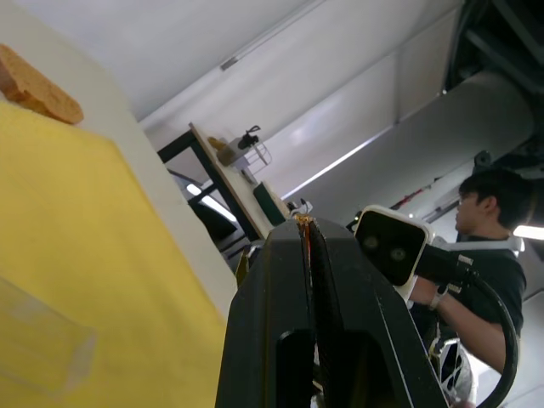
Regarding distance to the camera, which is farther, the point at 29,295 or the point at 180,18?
the point at 180,18

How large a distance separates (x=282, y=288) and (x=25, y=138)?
1.192 ft

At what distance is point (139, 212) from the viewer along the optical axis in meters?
0.465

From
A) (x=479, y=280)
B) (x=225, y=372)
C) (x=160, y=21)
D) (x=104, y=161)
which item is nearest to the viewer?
(x=225, y=372)

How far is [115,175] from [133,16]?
0.628m

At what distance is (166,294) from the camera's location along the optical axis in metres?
0.387

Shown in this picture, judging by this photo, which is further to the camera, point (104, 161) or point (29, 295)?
point (104, 161)

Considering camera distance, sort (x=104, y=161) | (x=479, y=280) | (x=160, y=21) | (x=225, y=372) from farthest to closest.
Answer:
(x=160, y=21), (x=104, y=161), (x=479, y=280), (x=225, y=372)

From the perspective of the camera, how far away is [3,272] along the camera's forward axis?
0.209 m

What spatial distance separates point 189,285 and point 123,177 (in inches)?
7.30

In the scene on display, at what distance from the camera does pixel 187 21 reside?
100.5cm

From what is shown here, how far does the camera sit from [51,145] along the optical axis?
1.171ft

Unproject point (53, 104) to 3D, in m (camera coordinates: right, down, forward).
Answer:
(-0.270, -0.120, 0.407)

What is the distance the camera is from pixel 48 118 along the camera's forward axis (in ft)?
1.260

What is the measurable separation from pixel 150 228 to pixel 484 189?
1.091 meters

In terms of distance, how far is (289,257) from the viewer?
72 millimetres

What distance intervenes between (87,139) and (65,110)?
1.75 inches

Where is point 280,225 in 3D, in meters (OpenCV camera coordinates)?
(0.003, 0.007, 0.090)

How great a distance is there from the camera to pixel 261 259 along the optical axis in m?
0.075

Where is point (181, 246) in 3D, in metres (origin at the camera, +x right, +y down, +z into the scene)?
(-0.148, 0.074, 0.551)

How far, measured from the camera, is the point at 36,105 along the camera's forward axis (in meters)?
0.384

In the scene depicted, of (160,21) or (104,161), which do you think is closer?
(104,161)

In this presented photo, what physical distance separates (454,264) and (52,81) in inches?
22.18
